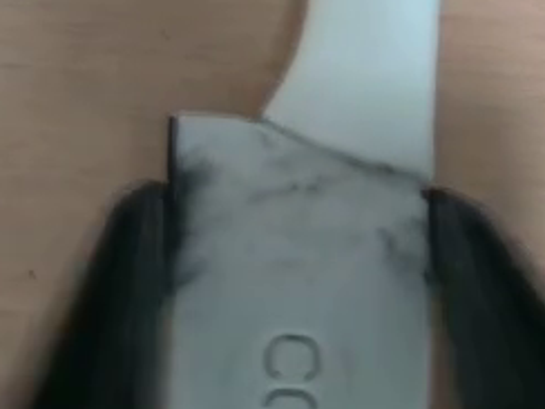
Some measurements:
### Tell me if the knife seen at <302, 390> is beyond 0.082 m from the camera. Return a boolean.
true

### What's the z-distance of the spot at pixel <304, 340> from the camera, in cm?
~13 cm

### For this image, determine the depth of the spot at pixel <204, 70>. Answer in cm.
~16 cm

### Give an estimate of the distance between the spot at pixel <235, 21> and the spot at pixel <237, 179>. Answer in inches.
~2 in

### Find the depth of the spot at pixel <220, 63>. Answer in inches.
~6 in

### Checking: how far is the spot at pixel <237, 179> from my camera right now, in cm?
~14 cm

